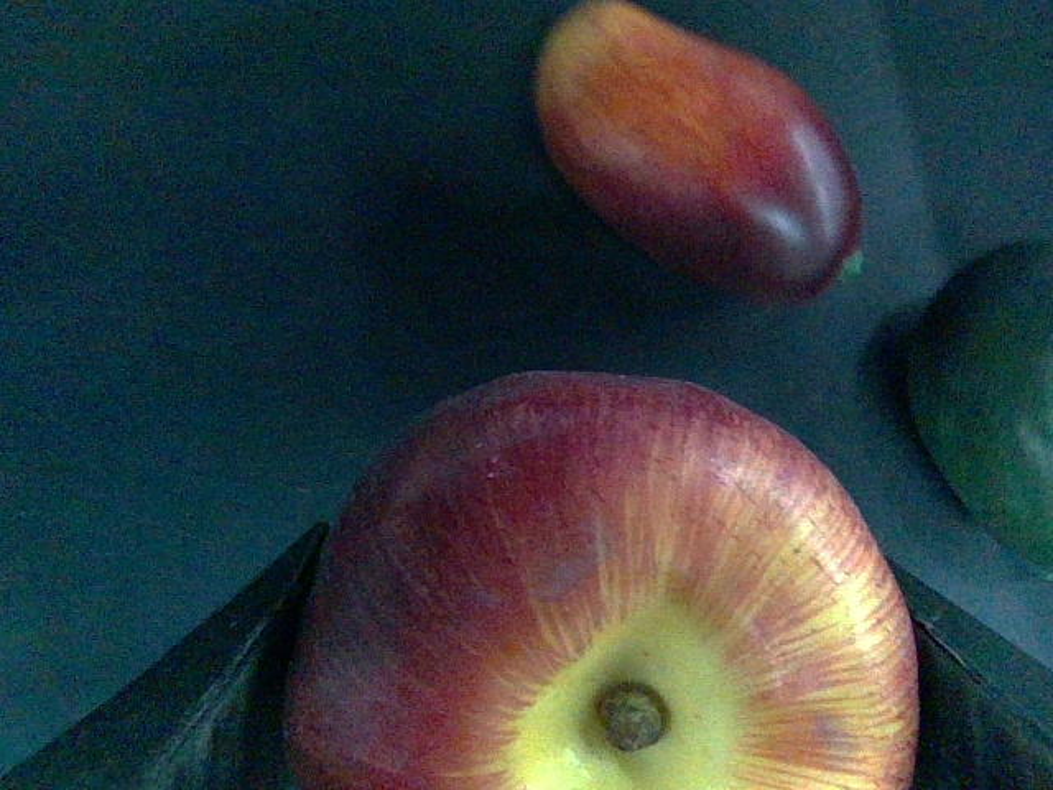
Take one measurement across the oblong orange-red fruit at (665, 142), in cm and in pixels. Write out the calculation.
Actual size ≈ 10.7 cm
Endpoints: (536, 85), (859, 228)
Size in the image = sqrt((859 - 536)^2 + (228 - 85)^2) = 353 px
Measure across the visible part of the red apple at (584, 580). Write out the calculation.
Actual size ≈ 6.2 cm
Endpoints: (316, 580), (894, 580)
Size in the image = 894 - 316 = 578 px
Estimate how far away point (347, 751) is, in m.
0.062
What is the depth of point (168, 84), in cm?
24.1
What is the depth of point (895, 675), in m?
0.066
